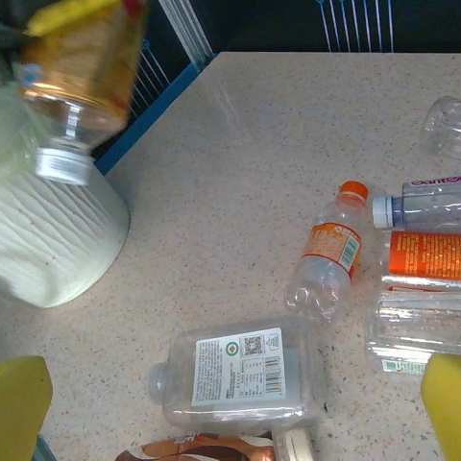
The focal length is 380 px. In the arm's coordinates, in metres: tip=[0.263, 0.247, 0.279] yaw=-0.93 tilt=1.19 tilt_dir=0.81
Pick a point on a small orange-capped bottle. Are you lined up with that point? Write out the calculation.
Small orange-capped bottle: pixel (329, 259)
Where the gripper would land if it went straight down: below the image
Gap right in the image ≈ 0.012 m
Gap up in the image ≈ 0.170 m
Image right, in the arm's axes = (cos(yaw), sin(yaw)) = (cos(-0.93), sin(-0.93)) = (0.598, -0.802)
Image up, in the arm's axes = (-sin(yaw), cos(yaw)) = (0.802, 0.598)
Move = gap right × image right + gap up × image up = 0.012 × (0.598, -0.802) + 0.170 × (0.802, 0.598) = (0.144, 0.092) m
New position = tip + move = (0.263, 0.247) + (0.144, 0.092) = (0.407, 0.339) m
Distance to move = √(0.144² + 0.092²) = 0.171 m
Lined up (within 0.02 m)? 0.171 ≥ 0.02, so no
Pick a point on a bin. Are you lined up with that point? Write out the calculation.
Bin: pixel (17, 221)
Where the gripper would land if it went straight down: below the image
Gap right in the image ≈ -0.306 m
Gap up in the image ≈ 0.248 m
Image right, in the arm's axes = (cos(yaw), sin(yaw)) = (cos(-0.93), sin(-0.93)) = (0.598, -0.802)
Image up, in the arm's axes = (-sin(yaw), cos(yaw)) = (0.802, 0.598)
Move = gap right × image right + gap up × image up = -0.306 × (0.598, -0.802) + 0.248 × (0.802, 0.598) = (0.016, 0.394) m
New position = tip + move = (0.263, 0.247) + (0.016, 0.394) = (0.279, 0.641) m
Distance to move = √(0.016² + 0.394²) = 0.394 m
Lined up (within 0.02 m)? 0.394 ≥ 0.02, so no
